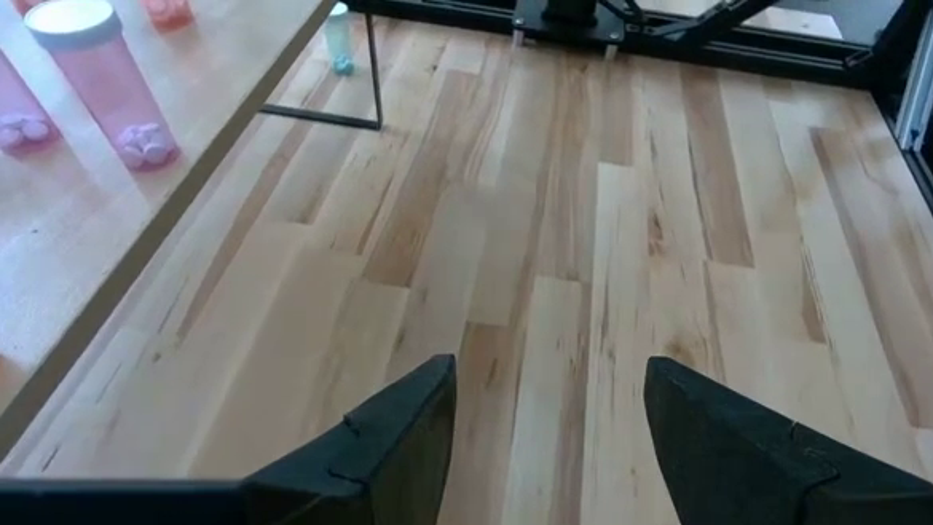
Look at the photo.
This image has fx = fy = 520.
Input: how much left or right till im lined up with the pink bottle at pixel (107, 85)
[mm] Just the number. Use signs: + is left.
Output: 167
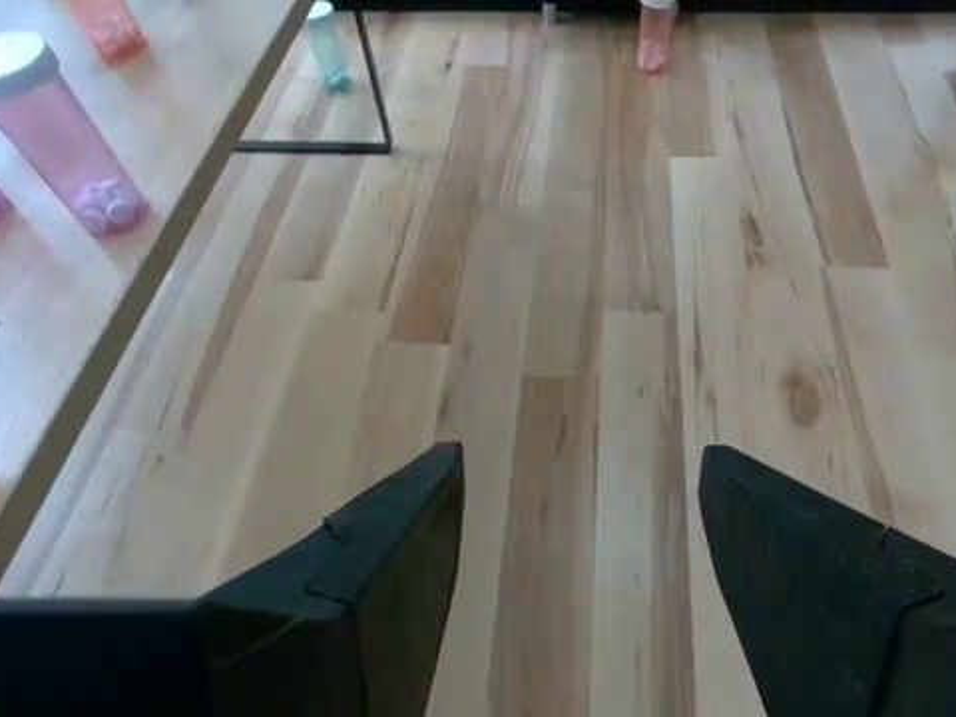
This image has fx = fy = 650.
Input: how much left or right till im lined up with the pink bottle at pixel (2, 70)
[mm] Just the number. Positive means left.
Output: 163
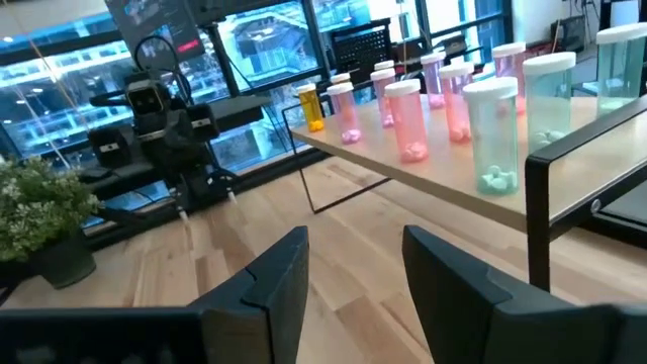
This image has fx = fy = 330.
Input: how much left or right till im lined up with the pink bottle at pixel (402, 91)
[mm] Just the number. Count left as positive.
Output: -42
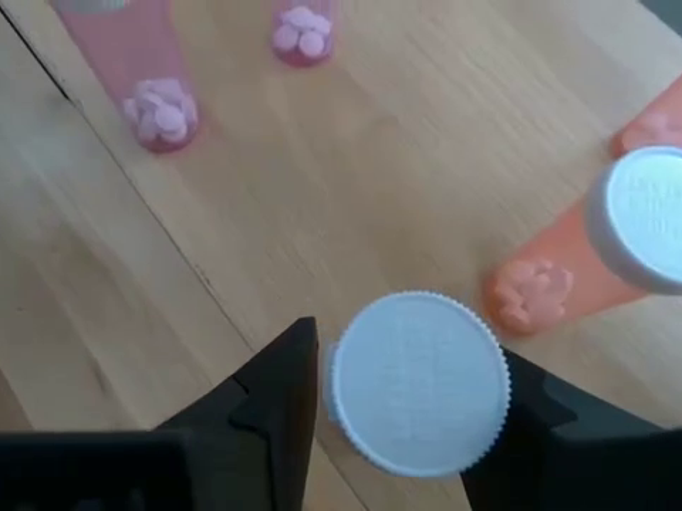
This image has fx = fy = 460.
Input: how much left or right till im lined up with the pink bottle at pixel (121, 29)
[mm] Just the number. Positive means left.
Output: 57
